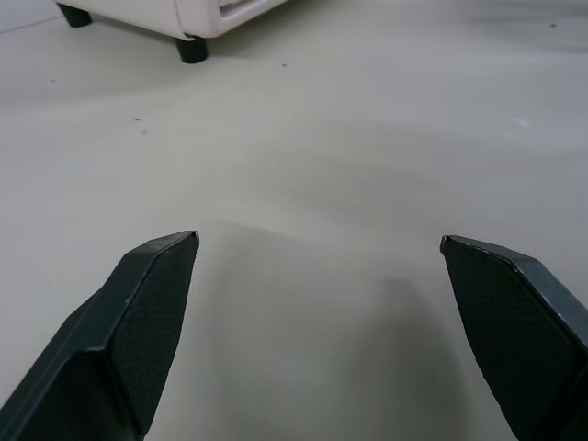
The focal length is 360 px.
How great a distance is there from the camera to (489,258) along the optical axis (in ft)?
0.257

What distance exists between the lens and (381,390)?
88 millimetres

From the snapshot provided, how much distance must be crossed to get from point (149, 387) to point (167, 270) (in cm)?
2.3

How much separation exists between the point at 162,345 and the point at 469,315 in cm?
6.8

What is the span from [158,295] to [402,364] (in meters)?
0.061

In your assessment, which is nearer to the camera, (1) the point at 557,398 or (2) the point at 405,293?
(1) the point at 557,398

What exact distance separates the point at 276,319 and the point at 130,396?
0.049 m

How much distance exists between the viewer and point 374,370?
92mm

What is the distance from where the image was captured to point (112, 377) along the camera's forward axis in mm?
57

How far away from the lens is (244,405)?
0.291 feet

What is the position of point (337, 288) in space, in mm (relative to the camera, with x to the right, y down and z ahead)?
(13, 20, 110)

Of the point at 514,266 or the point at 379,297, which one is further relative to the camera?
the point at 379,297

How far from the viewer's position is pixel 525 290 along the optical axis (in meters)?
0.067

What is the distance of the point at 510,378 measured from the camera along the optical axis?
0.227ft

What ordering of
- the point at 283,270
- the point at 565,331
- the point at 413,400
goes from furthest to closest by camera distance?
the point at 283,270 → the point at 413,400 → the point at 565,331

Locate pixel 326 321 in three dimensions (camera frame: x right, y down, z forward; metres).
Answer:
(0.009, 0.028, 0.103)

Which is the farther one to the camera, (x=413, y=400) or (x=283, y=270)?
(x=283, y=270)

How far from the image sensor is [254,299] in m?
0.109

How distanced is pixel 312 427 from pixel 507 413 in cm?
4.2

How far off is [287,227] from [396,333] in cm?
5.1

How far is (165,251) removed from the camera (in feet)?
0.255

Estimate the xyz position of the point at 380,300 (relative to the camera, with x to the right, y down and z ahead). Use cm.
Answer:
(2.5, 2.3, 10.5)

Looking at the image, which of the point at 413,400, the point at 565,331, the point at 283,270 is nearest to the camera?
the point at 565,331
